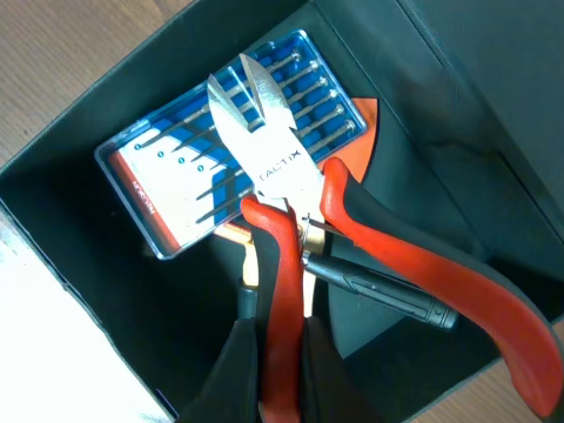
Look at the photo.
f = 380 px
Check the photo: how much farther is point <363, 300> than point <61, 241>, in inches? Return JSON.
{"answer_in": 2.6}
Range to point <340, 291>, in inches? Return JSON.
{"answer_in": 9.4}
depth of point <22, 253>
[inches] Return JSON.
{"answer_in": 9.3}
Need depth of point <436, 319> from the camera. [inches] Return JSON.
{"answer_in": 7.6}
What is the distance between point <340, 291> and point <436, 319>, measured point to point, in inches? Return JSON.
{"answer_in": 2.4}
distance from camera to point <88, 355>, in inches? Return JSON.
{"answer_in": 9.6}
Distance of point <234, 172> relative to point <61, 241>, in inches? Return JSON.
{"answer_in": 3.6}
